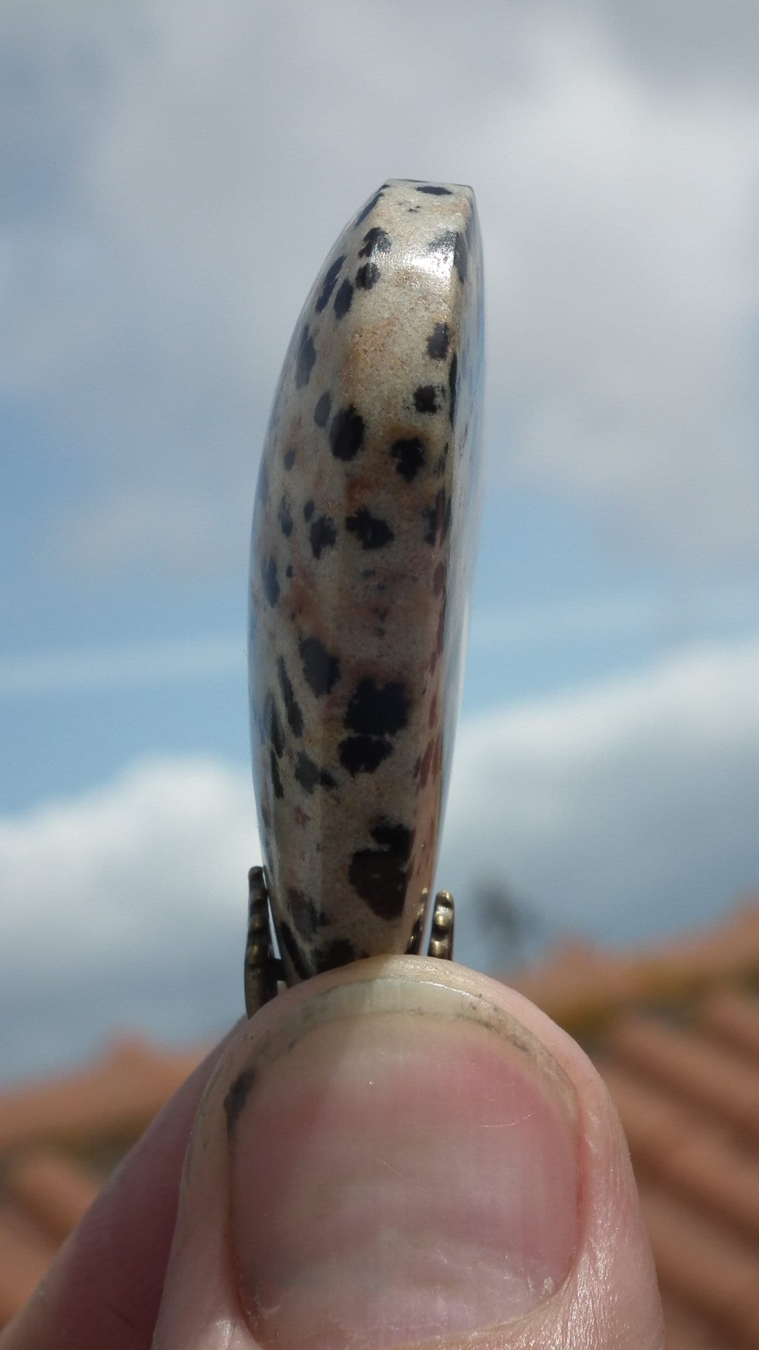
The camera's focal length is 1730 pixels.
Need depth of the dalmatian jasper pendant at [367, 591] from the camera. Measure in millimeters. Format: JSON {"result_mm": 76}
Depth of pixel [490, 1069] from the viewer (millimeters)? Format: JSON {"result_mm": 82}
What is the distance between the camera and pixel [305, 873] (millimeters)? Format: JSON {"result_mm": 83}
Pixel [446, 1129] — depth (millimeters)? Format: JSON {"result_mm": 80}
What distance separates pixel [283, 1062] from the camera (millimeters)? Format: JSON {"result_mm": 82}
